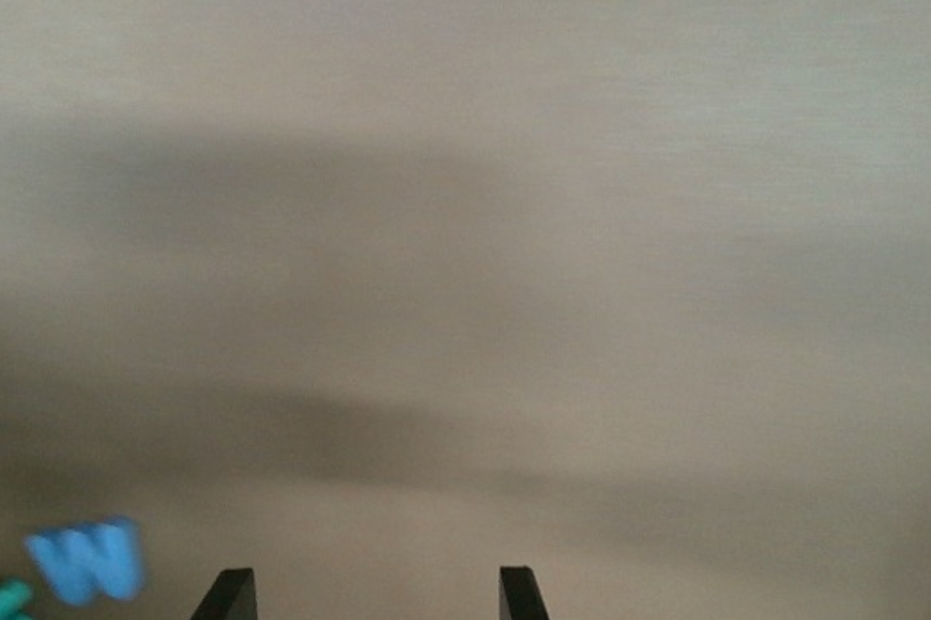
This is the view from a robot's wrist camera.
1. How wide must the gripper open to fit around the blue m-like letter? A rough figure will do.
roughly 38 millimeters
